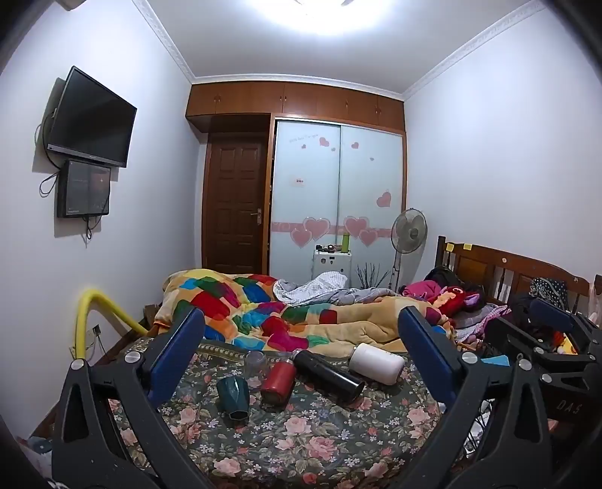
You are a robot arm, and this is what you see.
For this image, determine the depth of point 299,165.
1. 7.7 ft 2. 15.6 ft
1
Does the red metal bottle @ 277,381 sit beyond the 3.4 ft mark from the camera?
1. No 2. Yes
1
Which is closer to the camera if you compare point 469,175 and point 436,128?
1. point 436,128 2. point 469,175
2
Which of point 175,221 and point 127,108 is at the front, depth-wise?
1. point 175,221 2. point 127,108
2
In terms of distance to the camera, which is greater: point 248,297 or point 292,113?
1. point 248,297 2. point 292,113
2
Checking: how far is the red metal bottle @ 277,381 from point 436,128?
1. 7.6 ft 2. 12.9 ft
1
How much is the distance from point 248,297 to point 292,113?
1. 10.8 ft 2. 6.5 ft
2
